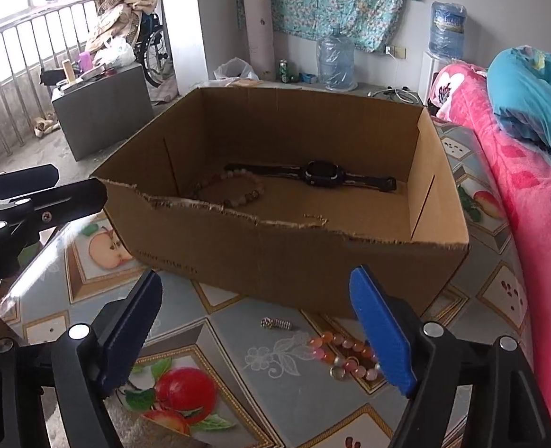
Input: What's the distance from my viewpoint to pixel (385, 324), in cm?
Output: 8.5 cm
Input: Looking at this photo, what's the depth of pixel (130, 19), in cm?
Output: 146.8 cm
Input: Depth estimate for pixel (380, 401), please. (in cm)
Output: 18.9 cm
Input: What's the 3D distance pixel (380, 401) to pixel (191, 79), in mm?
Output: 2087 mm
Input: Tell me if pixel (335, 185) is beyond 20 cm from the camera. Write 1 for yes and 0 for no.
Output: 1
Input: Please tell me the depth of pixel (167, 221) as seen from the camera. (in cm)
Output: 21.5 cm
